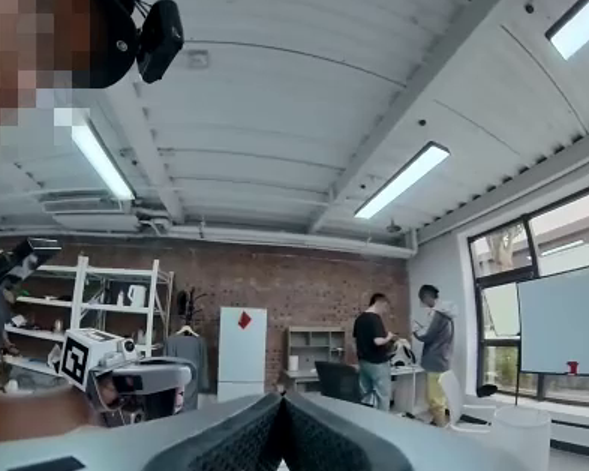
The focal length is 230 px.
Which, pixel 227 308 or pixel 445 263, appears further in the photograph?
pixel 445 263

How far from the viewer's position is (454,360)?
2.521 meters

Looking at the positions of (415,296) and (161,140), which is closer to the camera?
(161,140)

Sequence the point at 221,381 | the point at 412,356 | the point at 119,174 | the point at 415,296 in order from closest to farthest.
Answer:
the point at 119,174, the point at 221,381, the point at 412,356, the point at 415,296

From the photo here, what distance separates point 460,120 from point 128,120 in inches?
101.37

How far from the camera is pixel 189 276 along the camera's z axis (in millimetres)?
2994

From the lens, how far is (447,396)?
3.684 ft

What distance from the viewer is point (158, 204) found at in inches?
114.32

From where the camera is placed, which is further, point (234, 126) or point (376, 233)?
point (376, 233)

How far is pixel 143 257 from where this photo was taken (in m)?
2.929

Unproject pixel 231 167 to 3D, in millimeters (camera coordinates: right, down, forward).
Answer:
(-648, -729, 2351)

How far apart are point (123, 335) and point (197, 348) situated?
48.22 inches

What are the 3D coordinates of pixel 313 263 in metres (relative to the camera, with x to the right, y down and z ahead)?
(0.306, 0.426, 3.518)

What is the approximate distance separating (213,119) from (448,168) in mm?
2304

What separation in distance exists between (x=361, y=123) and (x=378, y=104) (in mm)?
220

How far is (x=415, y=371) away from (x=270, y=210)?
3.054 meters

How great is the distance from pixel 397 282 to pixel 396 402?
2007mm

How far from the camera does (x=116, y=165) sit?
159.8 cm

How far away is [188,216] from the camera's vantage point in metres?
3.339

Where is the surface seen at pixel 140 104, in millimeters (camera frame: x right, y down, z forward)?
(-1167, -1082, 1502)

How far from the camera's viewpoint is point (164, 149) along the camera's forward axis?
2.006 meters

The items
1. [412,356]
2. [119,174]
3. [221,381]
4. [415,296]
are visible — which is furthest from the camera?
[415,296]

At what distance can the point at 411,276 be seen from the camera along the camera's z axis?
3780 mm
